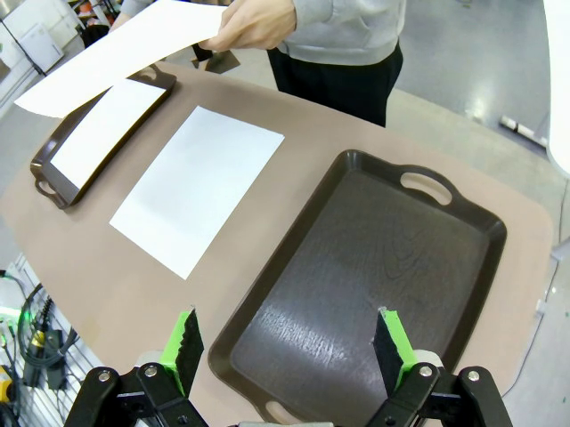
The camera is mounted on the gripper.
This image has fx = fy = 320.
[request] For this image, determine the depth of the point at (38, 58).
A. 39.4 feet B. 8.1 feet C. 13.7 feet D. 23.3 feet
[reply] B
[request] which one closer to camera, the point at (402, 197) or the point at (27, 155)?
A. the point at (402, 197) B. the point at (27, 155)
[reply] A
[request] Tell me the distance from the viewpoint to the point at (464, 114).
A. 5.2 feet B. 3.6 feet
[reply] A
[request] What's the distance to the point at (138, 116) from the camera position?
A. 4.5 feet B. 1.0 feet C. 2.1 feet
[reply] C
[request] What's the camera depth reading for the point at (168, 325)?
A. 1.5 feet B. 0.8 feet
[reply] A
